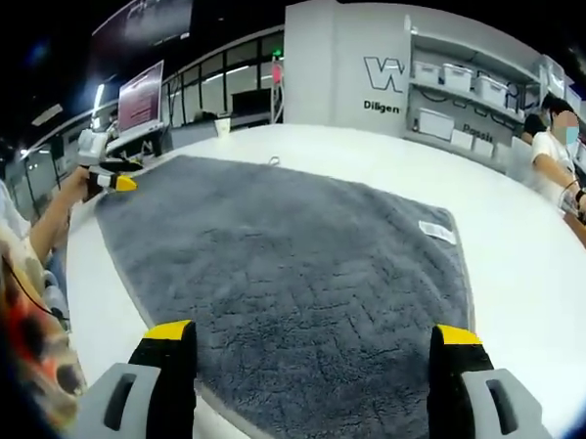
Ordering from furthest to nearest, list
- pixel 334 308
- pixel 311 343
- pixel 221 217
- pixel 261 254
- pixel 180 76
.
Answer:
pixel 180 76, pixel 221 217, pixel 261 254, pixel 334 308, pixel 311 343

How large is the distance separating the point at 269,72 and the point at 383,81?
2124 mm

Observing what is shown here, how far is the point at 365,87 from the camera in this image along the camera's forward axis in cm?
211.1

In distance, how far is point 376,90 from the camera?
2064 millimetres

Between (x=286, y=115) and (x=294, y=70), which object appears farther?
(x=286, y=115)

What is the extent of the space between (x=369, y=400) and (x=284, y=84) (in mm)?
3075

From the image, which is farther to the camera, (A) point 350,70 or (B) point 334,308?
(A) point 350,70

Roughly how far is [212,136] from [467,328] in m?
2.494

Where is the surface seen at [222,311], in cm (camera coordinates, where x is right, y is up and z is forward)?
(-5.4, -6.8, 13.8)

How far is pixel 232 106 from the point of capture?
3442 mm

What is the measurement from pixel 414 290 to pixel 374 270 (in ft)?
0.135

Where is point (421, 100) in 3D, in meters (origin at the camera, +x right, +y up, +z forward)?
(1.473, 1.456, 1.794)

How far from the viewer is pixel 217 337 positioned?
0.119 meters

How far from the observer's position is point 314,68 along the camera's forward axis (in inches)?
84.44

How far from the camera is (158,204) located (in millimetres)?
295

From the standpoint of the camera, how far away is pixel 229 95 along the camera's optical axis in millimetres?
3702

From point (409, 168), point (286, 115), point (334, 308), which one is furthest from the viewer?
point (286, 115)

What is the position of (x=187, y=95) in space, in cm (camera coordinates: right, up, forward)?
(-287.3, 336.3, 427.3)

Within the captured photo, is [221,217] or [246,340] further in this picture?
[221,217]

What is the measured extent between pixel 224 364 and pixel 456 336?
13.6cm

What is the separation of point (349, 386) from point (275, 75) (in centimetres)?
303.1

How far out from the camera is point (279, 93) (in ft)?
8.006

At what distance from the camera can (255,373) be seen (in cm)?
9.8
